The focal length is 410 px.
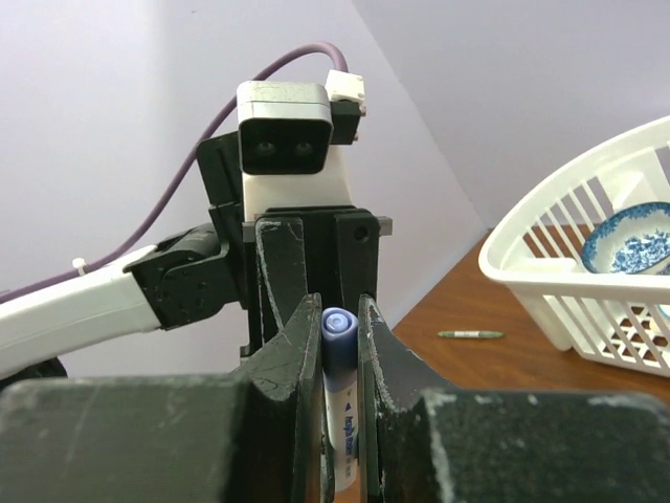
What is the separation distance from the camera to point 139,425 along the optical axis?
32mm

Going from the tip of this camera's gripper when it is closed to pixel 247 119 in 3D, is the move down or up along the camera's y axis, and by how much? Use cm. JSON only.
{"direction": "up", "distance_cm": 7.6}

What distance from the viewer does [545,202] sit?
584 mm

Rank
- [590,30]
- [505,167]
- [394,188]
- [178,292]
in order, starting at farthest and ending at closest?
[394,188]
[505,167]
[590,30]
[178,292]

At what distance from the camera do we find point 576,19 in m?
0.533

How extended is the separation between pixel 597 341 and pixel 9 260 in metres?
0.799

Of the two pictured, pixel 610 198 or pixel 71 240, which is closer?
pixel 610 198

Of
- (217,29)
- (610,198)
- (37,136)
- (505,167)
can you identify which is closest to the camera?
(610,198)

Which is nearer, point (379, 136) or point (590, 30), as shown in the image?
point (590, 30)

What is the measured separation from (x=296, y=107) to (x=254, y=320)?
10.3 cm

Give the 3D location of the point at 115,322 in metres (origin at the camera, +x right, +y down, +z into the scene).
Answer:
(-0.168, 0.047, 0.302)

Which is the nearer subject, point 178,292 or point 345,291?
point 345,291

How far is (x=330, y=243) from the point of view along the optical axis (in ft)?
0.634

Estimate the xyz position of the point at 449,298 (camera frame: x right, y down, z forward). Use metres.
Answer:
(0.195, 0.074, 0.758)

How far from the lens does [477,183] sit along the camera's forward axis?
904 millimetres

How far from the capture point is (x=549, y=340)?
1.749ft

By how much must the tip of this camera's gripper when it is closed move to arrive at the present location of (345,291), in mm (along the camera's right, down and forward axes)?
(3, -2, 39)

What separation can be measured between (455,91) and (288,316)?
0.720 meters

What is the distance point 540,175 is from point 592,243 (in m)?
0.255

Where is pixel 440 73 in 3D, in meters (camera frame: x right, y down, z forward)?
(0.182, -0.346, 0.769)

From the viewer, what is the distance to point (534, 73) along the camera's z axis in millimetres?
630

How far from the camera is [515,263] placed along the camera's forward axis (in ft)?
1.727

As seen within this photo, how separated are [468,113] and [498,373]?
495 millimetres

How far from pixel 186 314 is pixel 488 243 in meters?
0.384

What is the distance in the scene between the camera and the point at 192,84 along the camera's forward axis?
69.6 cm

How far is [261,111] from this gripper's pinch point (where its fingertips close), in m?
0.089

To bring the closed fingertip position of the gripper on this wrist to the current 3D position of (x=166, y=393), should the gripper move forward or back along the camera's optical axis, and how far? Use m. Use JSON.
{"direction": "back", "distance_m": 0.116}
